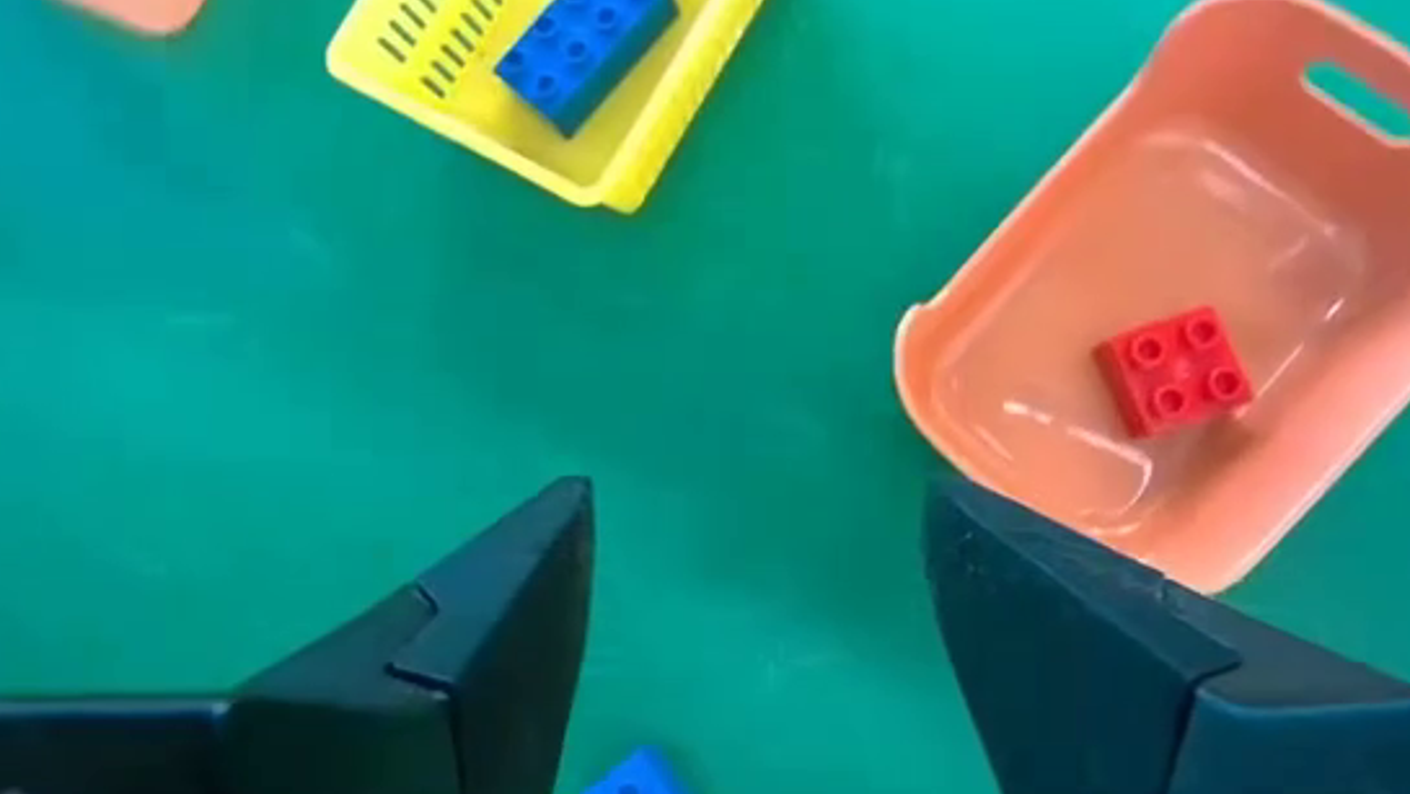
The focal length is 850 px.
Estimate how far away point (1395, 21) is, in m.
0.277
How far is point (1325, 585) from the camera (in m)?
0.255
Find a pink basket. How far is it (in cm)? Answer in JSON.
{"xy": [1287, 203], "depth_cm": 26.8}
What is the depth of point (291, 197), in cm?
34.0
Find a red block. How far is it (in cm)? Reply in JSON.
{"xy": [1170, 368], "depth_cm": 25.4}
